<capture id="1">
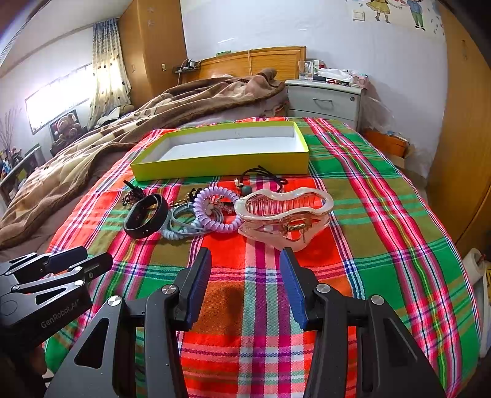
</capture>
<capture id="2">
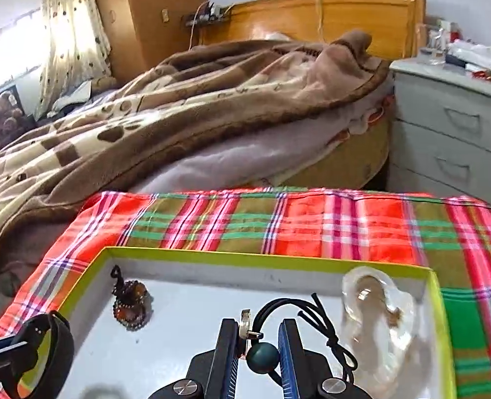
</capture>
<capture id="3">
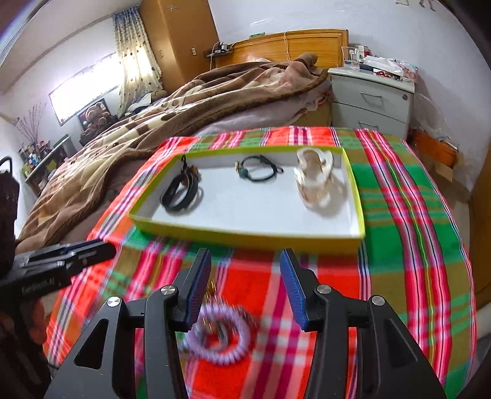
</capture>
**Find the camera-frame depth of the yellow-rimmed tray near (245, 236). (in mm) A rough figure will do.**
170 mm

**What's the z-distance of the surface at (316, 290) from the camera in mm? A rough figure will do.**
74 mm

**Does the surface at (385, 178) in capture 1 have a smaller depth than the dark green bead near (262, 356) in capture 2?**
nope

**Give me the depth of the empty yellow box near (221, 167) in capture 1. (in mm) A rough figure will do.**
254 mm

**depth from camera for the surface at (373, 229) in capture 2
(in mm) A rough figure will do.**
258 mm

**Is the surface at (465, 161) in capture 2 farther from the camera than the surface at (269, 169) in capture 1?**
yep

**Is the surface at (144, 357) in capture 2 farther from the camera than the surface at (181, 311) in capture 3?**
yep

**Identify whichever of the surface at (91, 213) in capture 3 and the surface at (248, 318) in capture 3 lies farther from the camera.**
the surface at (91, 213) in capture 3

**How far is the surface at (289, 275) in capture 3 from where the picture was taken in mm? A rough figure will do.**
94 mm

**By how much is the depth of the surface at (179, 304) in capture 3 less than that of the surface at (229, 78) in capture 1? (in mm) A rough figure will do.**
1073 mm

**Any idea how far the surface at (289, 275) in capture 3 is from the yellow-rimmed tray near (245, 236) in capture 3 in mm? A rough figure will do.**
79 mm

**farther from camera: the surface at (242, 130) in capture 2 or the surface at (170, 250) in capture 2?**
the surface at (242, 130) in capture 2

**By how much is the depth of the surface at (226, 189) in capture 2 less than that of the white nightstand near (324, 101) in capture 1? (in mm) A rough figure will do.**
207 mm

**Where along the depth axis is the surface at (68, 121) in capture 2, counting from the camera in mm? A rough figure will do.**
1132 mm

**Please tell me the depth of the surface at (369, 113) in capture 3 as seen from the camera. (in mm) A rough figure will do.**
609 mm

